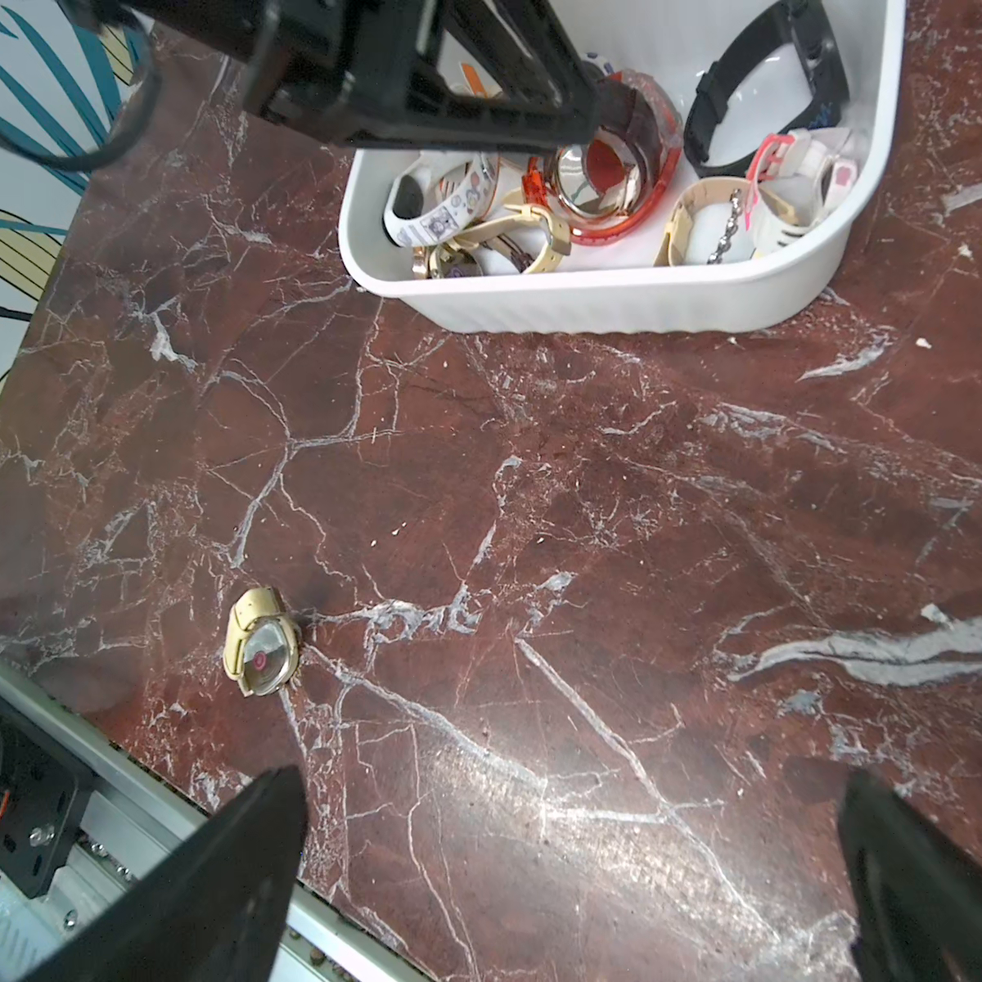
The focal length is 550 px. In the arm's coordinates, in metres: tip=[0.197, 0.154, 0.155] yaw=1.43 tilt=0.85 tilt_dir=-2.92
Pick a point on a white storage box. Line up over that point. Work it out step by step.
White storage box: at (664, 38)
Spot straight below the gripper: (696, 728)
Offset right in the image ~ 0.010 m (measured parallel to the ground, though from here the point appears left of the landing spot)
Offset up in the image ~ 0.308 m
Image right, in the arm's axes = (cos(yaw), sin(yaw)) = (cos(1.43), sin(1.43)) = (0.140, 0.990)
Image up, in the arm's axes = (-sin(yaw), cos(yaw)) = (-0.990, 0.140)
Move = offset right * image right + offset up * image up = 0.010 * (0.140, 0.990) + 0.308 * (-0.990, 0.140) = (-0.304, 0.053) m
Goal = tip + move = (0.197, 0.154) + (-0.304, 0.053) = (-0.107, 0.207) m
Length of the move = sqrt((-0.304)**2 + 0.053**2) = 0.309 m
Lined up already (within 0.02 m)? 0.309 >= 0.02, so no
